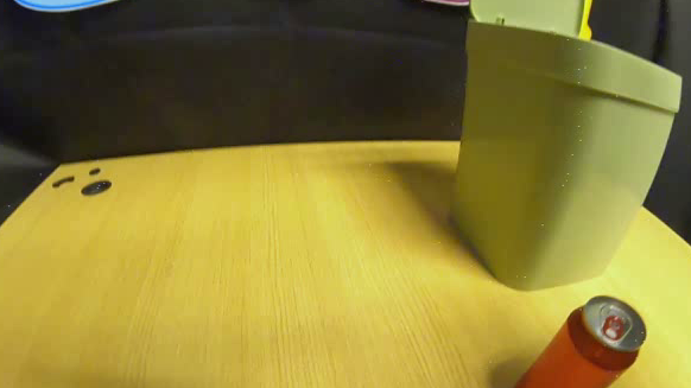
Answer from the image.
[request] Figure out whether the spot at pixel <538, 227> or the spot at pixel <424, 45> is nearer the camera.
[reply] The spot at pixel <538, 227>.
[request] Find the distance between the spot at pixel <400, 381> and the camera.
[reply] 26.6 cm.
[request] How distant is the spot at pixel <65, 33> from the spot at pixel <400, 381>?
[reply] 66.0 cm.
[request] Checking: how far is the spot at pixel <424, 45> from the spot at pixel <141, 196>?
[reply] 52.4 cm.
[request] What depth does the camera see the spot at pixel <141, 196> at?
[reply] 51.1 cm.
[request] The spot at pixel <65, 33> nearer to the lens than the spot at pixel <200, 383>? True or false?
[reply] False.
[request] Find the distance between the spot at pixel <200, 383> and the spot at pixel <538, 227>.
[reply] 34.0 cm.
